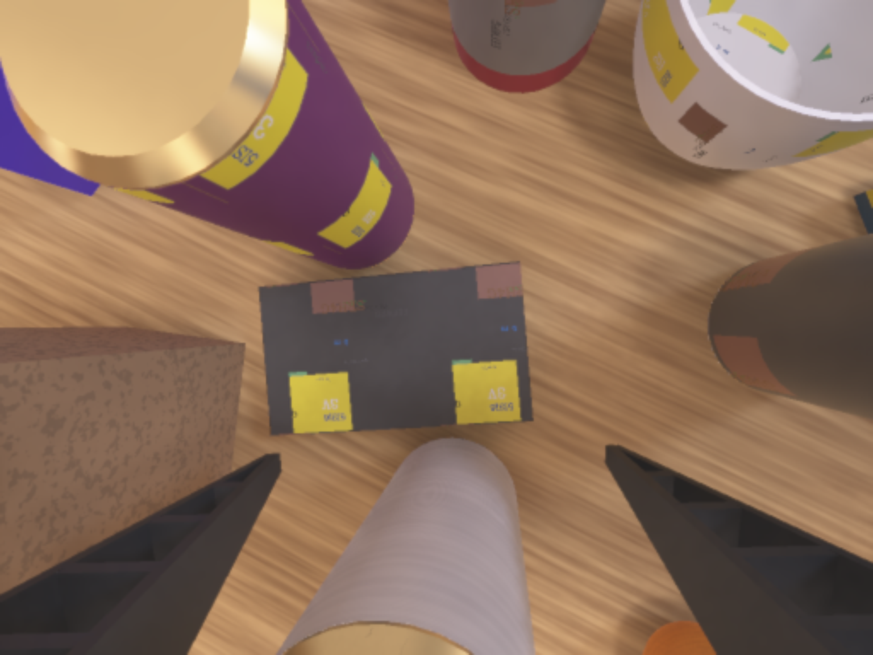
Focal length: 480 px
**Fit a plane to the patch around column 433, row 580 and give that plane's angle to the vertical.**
Roughly 0 deg.

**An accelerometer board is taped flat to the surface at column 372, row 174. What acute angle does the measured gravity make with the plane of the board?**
Roughly 0 deg.

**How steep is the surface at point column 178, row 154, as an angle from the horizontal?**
Roughly 45 deg.

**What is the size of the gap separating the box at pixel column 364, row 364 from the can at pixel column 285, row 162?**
Roughly 4 mm.

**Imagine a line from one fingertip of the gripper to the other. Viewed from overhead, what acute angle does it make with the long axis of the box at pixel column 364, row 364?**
Roughly 3 deg.

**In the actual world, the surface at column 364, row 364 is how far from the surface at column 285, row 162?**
Roughly 112 mm.

